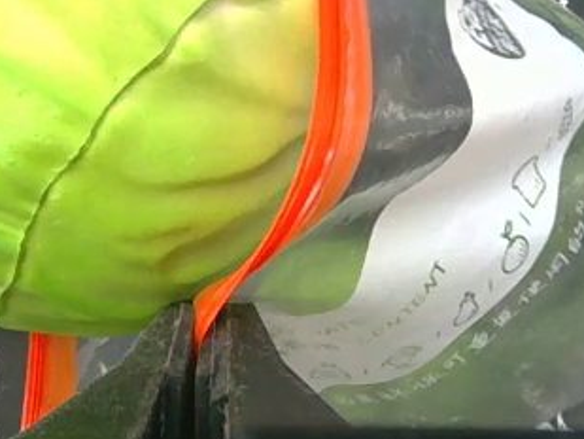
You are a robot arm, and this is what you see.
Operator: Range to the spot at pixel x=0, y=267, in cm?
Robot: 13.5 cm
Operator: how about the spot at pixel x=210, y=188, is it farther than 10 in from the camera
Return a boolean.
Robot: false
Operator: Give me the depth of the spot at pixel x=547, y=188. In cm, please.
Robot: 17.4 cm
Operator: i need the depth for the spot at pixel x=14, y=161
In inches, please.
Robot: 4.8 in
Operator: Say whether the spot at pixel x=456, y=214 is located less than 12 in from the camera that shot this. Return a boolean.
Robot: true
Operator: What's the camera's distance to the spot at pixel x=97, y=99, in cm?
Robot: 12.1 cm
